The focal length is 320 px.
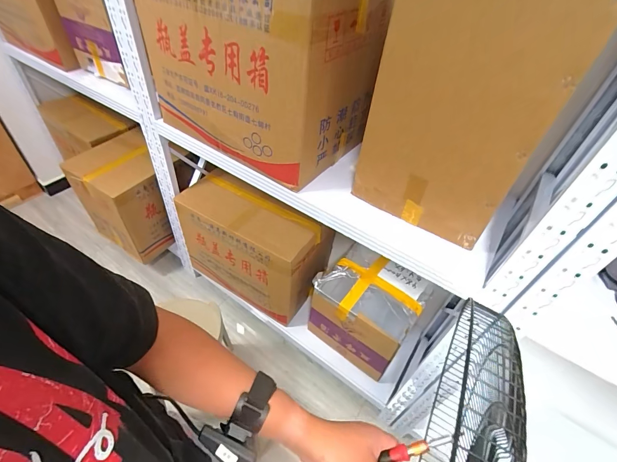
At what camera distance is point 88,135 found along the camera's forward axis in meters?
1.546

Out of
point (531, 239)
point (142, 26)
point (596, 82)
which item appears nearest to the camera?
point (531, 239)

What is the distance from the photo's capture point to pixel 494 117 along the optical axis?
576 mm

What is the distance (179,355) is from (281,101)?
56.1cm

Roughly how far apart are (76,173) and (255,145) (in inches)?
42.17

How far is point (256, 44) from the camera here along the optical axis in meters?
0.649

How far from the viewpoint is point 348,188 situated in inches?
34.40

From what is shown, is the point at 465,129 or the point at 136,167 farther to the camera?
the point at 136,167

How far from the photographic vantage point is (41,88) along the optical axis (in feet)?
5.470

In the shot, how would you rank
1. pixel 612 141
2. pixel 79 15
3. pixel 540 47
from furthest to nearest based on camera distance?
pixel 79 15 → pixel 540 47 → pixel 612 141

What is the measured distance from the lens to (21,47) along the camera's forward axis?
1.411m

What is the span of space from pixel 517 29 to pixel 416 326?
113.6 centimetres

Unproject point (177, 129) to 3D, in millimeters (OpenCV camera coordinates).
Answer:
(-433, -337, 1024)

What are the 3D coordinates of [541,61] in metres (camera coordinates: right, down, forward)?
(0.359, -0.263, 0.511)

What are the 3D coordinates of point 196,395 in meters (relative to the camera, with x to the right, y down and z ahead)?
(-0.125, 0.182, 0.352)

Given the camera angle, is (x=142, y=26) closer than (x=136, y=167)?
Yes

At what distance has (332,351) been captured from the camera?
1.362m

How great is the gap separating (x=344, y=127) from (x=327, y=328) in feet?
2.577

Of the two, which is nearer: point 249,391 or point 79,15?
point 249,391

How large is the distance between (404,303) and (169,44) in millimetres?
1081

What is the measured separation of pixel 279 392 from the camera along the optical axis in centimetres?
37.7

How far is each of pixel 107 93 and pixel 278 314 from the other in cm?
110.9

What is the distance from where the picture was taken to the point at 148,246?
5.032 feet
